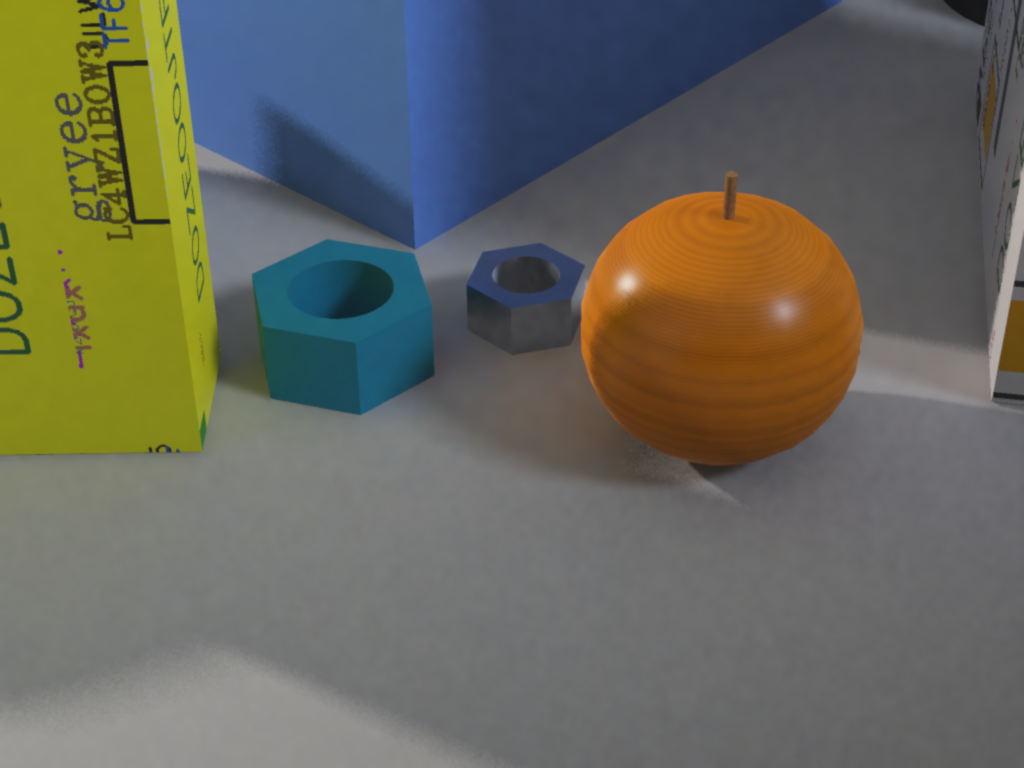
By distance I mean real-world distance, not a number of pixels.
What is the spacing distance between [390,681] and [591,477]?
73 mm

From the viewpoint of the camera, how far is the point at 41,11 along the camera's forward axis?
33.7 centimetres

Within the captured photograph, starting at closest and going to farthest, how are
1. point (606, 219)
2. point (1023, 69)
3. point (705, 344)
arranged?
1. point (705, 344)
2. point (1023, 69)
3. point (606, 219)

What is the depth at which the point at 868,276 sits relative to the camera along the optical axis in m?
0.456

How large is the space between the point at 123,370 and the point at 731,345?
129 millimetres

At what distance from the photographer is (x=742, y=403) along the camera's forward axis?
0.364 metres

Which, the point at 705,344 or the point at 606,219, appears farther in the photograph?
the point at 606,219

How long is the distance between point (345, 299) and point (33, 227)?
8.9 cm

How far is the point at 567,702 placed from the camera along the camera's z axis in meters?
0.339

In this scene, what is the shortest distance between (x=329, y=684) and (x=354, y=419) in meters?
0.083

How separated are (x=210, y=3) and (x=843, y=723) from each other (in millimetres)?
260

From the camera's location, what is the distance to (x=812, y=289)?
365 mm

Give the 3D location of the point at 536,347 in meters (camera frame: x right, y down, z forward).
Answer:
(0.006, -0.009, 0.430)

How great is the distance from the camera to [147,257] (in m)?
0.369

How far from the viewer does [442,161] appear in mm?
462

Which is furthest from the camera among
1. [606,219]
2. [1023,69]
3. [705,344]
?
[606,219]

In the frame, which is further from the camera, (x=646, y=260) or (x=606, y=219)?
(x=606, y=219)

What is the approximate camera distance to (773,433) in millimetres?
372

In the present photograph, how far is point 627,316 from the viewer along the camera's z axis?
1.209 feet

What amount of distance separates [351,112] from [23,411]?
120 mm

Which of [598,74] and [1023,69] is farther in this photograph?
[598,74]

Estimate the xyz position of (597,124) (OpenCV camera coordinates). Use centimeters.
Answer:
(2.4, -7.3, 50.8)

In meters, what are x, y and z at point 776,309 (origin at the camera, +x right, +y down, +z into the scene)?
(0.053, -0.015, 0.361)
